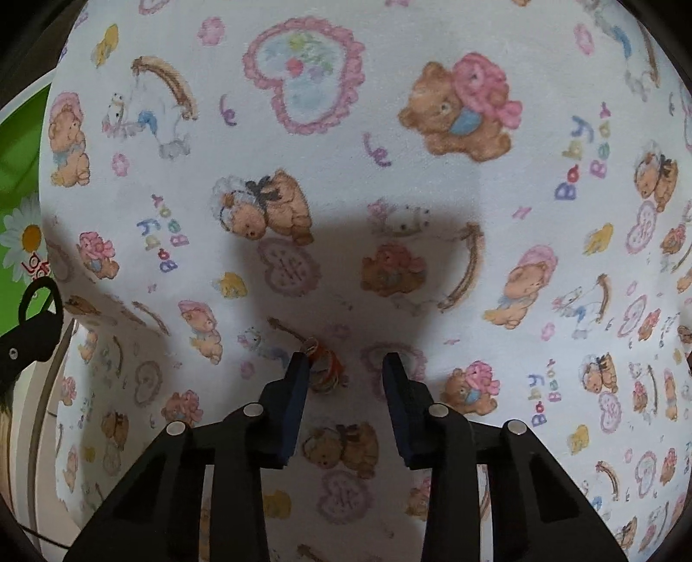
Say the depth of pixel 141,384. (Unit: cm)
Looks like 14.0 centimeters.

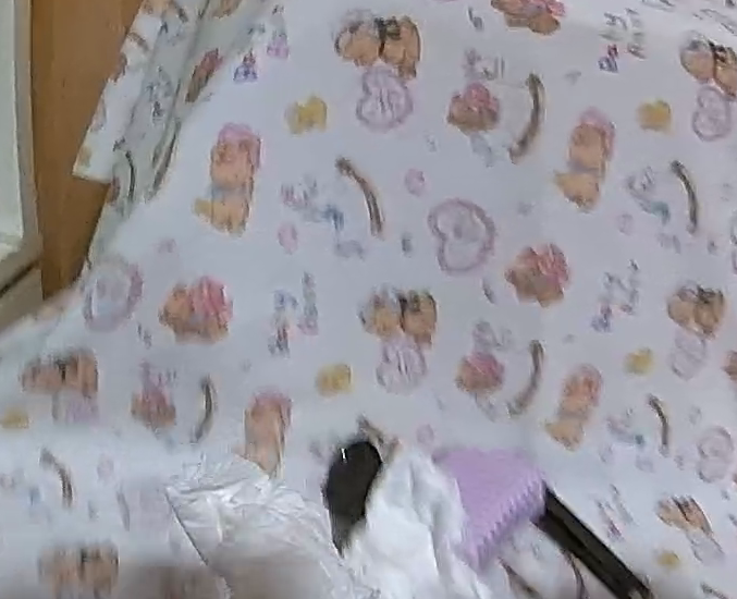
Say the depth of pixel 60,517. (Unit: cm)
Looks like 28.1 centimeters.

